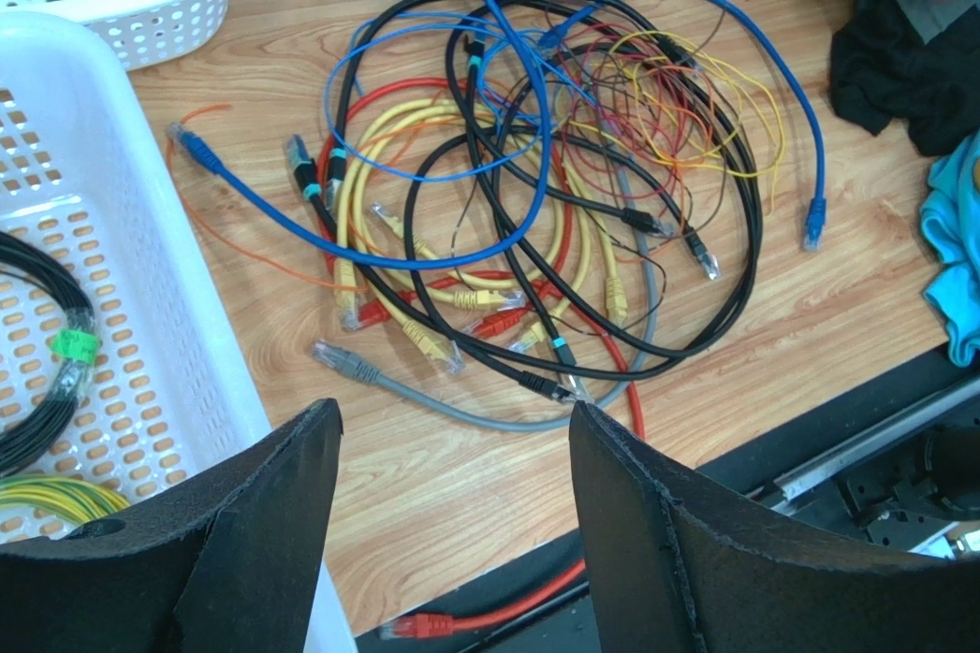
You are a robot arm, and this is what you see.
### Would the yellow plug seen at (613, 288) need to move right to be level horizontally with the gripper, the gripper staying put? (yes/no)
No

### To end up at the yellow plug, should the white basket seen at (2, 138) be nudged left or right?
Right

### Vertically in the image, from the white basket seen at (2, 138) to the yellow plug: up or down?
Down

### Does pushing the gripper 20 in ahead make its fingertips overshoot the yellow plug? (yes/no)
Yes

